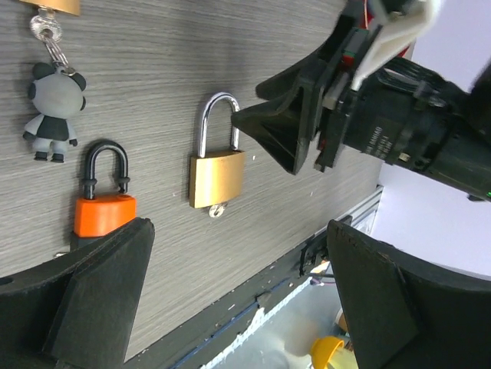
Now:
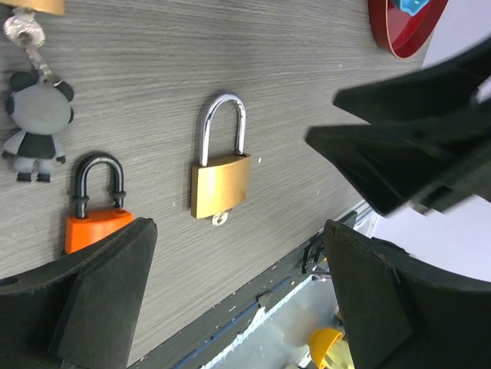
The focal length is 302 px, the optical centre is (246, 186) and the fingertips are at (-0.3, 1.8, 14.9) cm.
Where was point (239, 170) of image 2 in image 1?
[234, 164]
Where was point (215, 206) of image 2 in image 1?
[212, 197]
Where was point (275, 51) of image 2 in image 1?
[264, 56]
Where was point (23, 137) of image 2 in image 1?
[41, 120]
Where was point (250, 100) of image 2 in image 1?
[243, 99]
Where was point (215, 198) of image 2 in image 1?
[212, 190]
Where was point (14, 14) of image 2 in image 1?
[39, 14]
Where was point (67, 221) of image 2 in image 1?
[76, 202]
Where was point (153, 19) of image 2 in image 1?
[154, 23]
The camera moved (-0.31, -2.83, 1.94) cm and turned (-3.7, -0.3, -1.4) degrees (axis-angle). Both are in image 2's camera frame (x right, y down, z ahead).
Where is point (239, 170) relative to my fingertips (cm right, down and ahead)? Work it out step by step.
Match in image 1: (234, 164)
Lens distortion: small
Corrected for the turn = (234, 164) rotated by (3.7, 0.3, 1.4) degrees = (236, 144)
Disparity in y = 144 − 170 = -26 px
Pixels from centre = 144 − 186 = -42 px
Depth = (focal length × move down − pixels from centre × move ahead) ÷ disparity = (302 × (-2.83) − (-42) × 1.94) ÷ (-26) = (-854.66 − (-81.48)) ÷ (-26) = -773.18 ÷ (-26) = 29.7 cm
Right of the camera = (x − centre x) × depth ÷ focal length = (239 − 246) × 29.7 ÷ 302 = -0.7 cm
Down from the camera = (y − centre y) × depth ÷ focal length = (170 − 186) × 29.7 ÷ 302 = -1.6 cm
From the fingertips = (right, down, depth) − fingertips = (-0.7, -1.6, 29.7) − (-0.3, 1.8, 14.9) = (-0.4, -3.4, 14.8) cm
Would closing now pinch that exact spot? no
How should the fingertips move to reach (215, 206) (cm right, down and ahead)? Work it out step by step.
Match in image 1: (212, 197)
Lens distortion: small
Corrected for the turn = (212, 197) rotated by (3.7, 0.3, 1.4) degrees = (214, 177)
Disparity in y = 177 − 206 = -29 px
Pixels from centre = 177 − 186 = -9 px
Depth = (focal length × move down − pixels from centre × move ahead) ÷ disparity = (302 × (-2.83) − (-9) × 1.94) ÷ (-29) = (-854.66 − (-17.46)) ÷ (-29) = -837.2 ÷ (-29) = 28.9 cm
Right of the camera = (x − centre x) × depth ÷ focal length = (215 − 246) × 28.9 ÷ 302 = -3.0 cm
Down from the camera = (y − centre y) × depth ÷ focal length = (206 − 186) × 28.9 ÷ 302 = 1.9 cm
From the fingertips = (right, down, depth) − fingertips = (-3.0, 1.9, 28.9) − (-0.3, 1.8, 14.9) = (-2.7, 0.1, 14.0) cm
Would closing now pinch that exact spot? no
